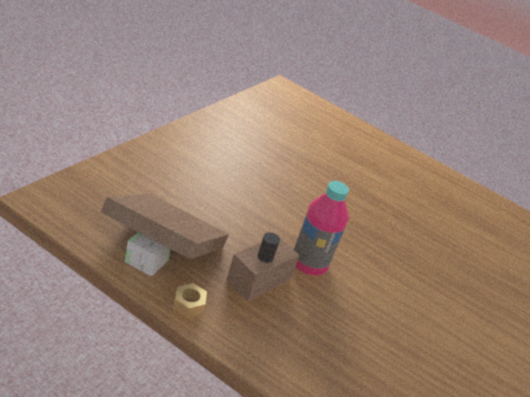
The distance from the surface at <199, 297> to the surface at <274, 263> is 11.1 cm.
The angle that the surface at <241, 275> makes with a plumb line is 0 deg.
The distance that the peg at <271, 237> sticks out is 3.5 cm.
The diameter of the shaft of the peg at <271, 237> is 2.4 cm.
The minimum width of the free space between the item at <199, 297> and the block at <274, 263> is 5.3 cm.
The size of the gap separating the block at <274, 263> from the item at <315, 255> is 2.7 cm.
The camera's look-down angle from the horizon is 36 deg.
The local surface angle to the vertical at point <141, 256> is 0 deg.
